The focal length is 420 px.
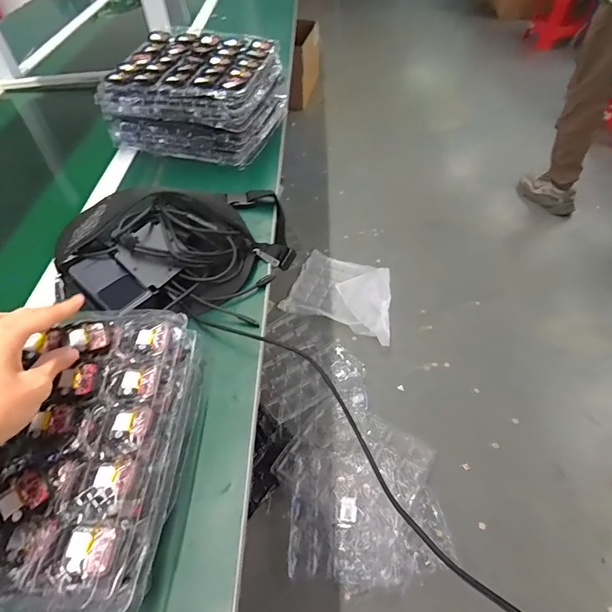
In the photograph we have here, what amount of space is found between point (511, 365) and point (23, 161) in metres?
1.811

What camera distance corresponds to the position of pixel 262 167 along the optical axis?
0.802 metres

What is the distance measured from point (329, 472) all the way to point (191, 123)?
2.846ft

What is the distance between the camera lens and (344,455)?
3.576 ft

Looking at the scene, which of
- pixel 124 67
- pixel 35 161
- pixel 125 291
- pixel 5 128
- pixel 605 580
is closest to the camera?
pixel 125 291

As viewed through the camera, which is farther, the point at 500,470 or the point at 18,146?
the point at 18,146

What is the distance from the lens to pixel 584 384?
1.413 meters

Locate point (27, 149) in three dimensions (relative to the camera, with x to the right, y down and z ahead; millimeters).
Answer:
(-828, -467, 1235)

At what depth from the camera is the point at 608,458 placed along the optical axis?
1.007 m

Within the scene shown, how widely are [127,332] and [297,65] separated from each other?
2469 mm

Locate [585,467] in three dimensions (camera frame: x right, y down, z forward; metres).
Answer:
(0.683, 0.394, 1.014)

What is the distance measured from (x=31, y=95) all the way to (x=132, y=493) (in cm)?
128.5

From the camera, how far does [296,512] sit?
3.342ft

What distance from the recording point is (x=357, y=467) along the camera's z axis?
107.0 cm

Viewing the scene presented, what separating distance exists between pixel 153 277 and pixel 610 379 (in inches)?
57.16

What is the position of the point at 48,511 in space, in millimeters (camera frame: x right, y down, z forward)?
(-204, 163, 330)

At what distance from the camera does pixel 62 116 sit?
1.286m

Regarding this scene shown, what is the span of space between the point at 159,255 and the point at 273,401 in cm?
75.1

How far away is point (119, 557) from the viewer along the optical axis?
0.318 metres

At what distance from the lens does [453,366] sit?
1292 millimetres

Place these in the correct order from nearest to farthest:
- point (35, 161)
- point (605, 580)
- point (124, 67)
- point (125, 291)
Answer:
point (125, 291)
point (124, 67)
point (605, 580)
point (35, 161)

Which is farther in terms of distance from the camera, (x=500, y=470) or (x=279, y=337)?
(x=279, y=337)

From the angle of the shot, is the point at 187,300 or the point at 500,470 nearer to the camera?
the point at 187,300
